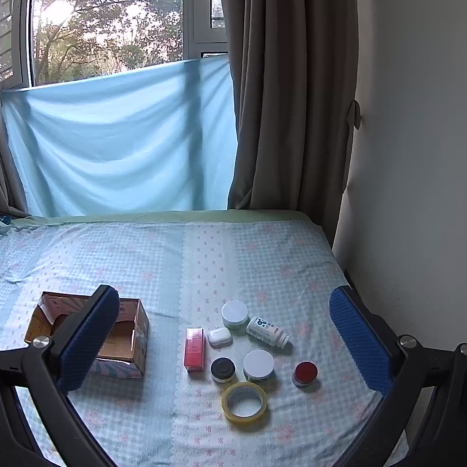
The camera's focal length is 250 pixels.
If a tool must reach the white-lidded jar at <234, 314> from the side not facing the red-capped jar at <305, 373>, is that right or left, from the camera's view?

left

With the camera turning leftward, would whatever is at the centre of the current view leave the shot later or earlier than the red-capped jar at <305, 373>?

later

